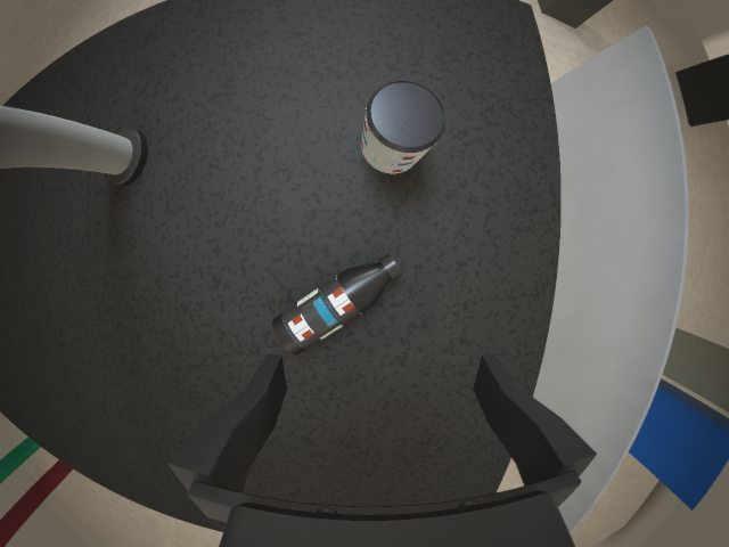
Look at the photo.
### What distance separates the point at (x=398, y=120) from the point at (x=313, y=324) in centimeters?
22.5

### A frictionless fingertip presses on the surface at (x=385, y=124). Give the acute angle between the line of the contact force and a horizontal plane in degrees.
90

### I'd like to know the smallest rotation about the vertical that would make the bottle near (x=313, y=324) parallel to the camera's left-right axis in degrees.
34

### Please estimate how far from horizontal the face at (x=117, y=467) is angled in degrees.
0

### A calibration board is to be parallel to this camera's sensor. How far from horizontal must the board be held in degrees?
9

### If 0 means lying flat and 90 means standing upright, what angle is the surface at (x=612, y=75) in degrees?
90

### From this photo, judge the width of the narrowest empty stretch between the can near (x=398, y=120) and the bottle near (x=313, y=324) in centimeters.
9.7

